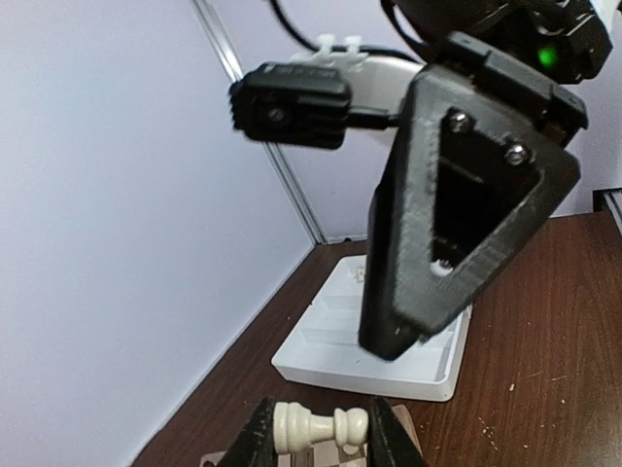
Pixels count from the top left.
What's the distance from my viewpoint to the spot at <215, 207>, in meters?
0.677m
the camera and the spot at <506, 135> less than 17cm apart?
Yes
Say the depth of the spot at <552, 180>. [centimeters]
8.4cm
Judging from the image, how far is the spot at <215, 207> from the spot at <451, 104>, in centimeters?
64.4cm
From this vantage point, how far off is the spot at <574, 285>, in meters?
0.367m
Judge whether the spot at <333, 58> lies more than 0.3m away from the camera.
No
